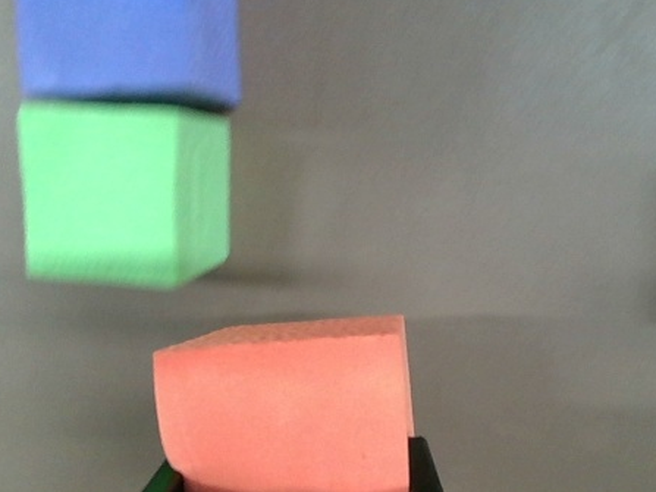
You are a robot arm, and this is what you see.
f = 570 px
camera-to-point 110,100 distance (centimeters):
19.1
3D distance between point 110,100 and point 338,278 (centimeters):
11.4
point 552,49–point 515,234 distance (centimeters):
7.4
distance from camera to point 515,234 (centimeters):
23.3
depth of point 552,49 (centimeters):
22.1
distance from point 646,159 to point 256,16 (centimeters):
16.8
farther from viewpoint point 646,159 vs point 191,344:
point 646,159
